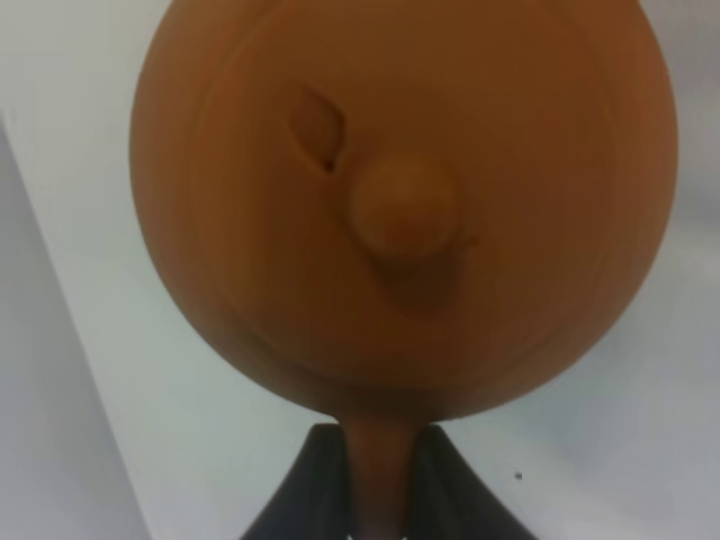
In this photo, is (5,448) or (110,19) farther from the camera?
(5,448)

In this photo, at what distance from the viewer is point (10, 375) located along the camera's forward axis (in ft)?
0.929

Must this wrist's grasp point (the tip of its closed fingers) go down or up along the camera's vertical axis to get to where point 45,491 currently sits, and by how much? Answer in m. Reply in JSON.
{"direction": "down", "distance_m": 0.066}

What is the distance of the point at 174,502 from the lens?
30.4 cm

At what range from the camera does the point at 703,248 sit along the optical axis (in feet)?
0.531

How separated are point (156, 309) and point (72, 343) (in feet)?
0.180

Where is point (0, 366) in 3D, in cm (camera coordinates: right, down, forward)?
(-14.9, 3.7, 28.0)

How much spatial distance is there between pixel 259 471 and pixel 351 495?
18.1 centimetres

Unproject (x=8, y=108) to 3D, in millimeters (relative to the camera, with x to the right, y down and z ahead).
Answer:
(-126, -58, 243)

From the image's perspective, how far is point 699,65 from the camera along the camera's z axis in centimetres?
14.6

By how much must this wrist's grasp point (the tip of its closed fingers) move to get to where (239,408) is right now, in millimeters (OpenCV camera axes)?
(-52, 21, 137)

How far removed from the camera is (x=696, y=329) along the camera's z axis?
0.557 feet

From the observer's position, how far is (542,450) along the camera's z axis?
0.206 metres

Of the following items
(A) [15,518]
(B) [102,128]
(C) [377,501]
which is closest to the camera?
(C) [377,501]

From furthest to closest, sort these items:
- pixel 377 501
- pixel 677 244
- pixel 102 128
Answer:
pixel 102 128
pixel 677 244
pixel 377 501

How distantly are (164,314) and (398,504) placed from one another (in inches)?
6.93

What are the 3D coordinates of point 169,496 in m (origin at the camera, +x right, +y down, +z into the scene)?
(-0.087, 0.098, 0.305)

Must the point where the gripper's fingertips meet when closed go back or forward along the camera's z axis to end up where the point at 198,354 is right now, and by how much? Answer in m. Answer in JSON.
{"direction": "forward", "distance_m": 0.133}

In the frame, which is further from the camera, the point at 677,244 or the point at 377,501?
the point at 677,244

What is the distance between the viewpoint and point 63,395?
0.964 ft

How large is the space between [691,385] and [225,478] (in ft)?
0.611

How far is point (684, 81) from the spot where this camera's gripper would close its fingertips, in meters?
0.100

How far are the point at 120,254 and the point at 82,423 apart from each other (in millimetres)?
94

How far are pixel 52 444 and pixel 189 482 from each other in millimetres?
63

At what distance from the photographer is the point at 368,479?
9.9 cm

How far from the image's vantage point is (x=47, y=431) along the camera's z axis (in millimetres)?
297

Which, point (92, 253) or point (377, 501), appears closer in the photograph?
point (377, 501)
